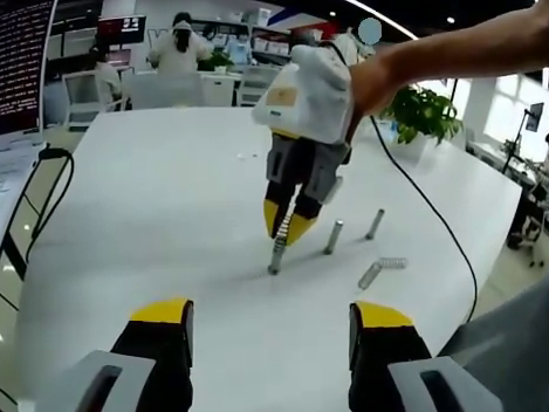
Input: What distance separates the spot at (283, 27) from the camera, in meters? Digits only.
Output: 4.95
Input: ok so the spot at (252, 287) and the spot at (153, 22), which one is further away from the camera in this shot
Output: spot at (153, 22)
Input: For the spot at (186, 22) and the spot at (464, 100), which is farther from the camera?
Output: spot at (464, 100)
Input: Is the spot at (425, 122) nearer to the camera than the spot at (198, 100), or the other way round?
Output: spot at (425, 122)
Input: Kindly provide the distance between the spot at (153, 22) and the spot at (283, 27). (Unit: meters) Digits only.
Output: 3.16
